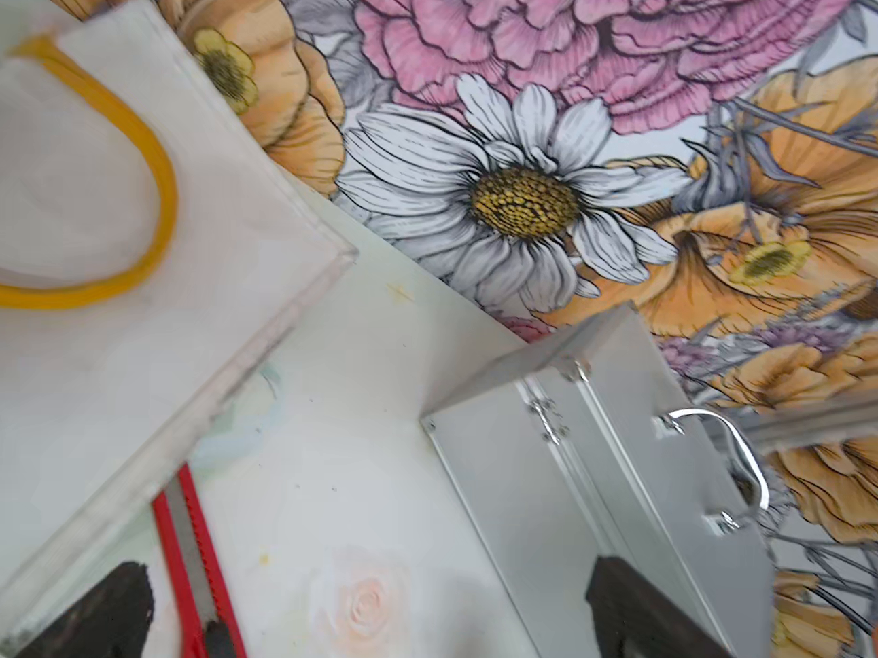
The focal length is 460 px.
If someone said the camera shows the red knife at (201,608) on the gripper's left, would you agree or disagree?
agree
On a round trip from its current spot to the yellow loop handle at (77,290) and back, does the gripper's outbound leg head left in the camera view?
yes
